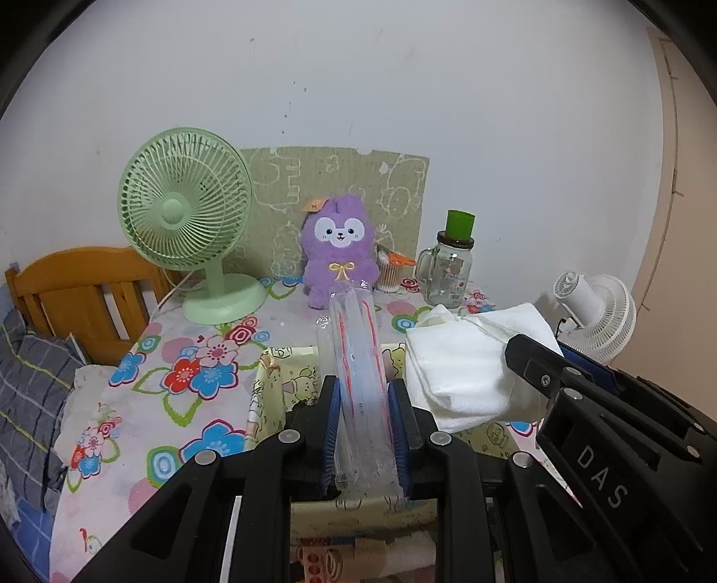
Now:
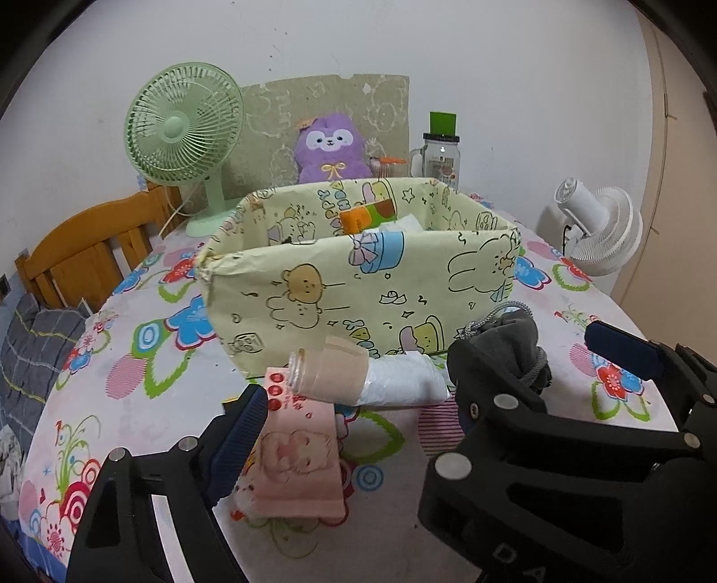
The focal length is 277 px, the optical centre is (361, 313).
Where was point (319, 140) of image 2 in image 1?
[329, 231]
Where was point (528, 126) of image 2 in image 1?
[538, 214]
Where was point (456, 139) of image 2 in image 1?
[470, 245]
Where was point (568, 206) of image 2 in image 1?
[566, 301]
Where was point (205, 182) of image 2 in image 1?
[205, 265]
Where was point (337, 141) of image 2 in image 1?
[348, 235]
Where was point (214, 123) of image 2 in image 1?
[219, 214]
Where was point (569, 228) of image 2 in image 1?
[564, 320]
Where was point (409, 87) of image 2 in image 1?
[427, 169]
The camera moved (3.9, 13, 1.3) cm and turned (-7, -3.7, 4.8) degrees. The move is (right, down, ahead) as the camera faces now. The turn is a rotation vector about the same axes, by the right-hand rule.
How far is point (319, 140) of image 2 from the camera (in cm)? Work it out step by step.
Match in image 1: (329, 231)
Lens distortion: too large to triangulate
Depth by eye ≈ 45.5 cm
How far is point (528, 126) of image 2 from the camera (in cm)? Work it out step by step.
Match in image 1: (538, 214)
Lens distortion: too large to triangulate
Depth by eye ≈ 52.1 cm
